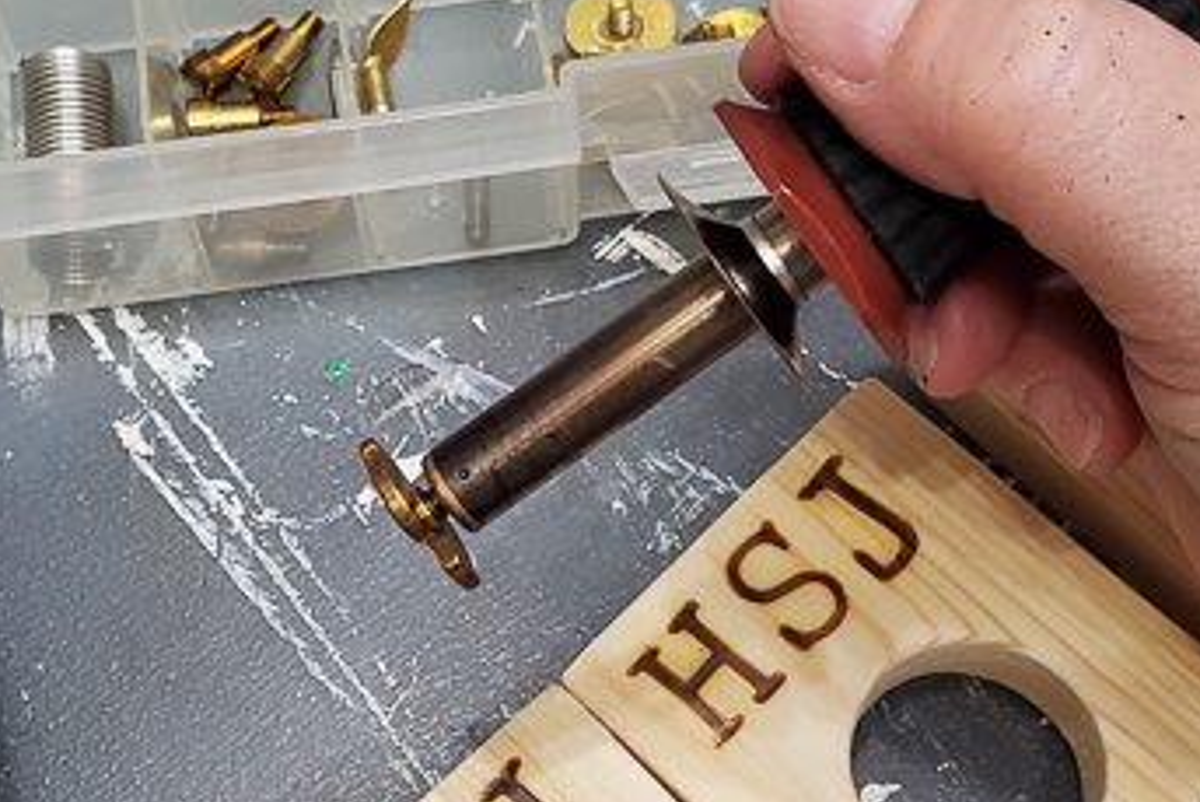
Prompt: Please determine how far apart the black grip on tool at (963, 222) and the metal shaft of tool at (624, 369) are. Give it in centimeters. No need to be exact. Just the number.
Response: 5

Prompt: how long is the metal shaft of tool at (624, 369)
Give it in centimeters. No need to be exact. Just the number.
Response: 6

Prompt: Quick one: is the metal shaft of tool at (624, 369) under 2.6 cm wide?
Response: yes

